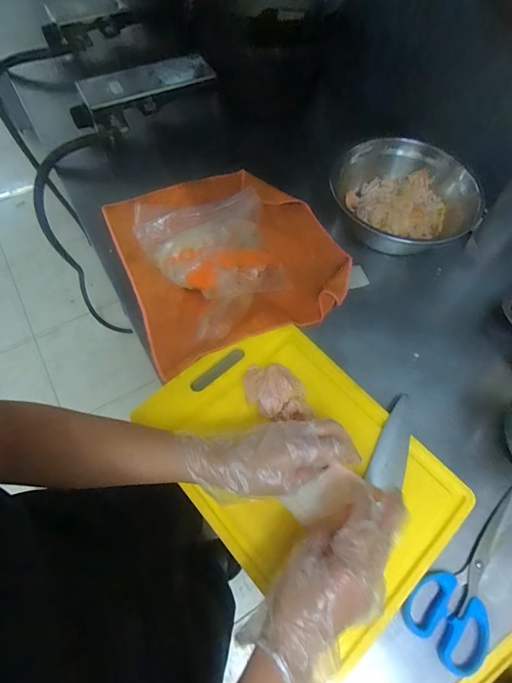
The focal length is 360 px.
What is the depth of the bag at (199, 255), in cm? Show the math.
Endpoints: (181, 207), (222, 339)
Real size ≈ 19.4 cm
Size in pixels = √((222 − 181)² + (339 − 207)²) = 138 px
Distance from the camera = focal length × real size ÷ size in pixels = 360 × 19.4 ÷ 138 = 50.6 cm
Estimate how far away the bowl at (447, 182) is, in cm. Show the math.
Endpoints: (333, 196), (482, 196)
Real size ≈ 23.8 cm
Size in pixels = 482 − 333 = 149 px
Distance from the camera = focal length × real size ÷ size in pixels = 360 × 23.8 ÷ 149 = 57.5 cm
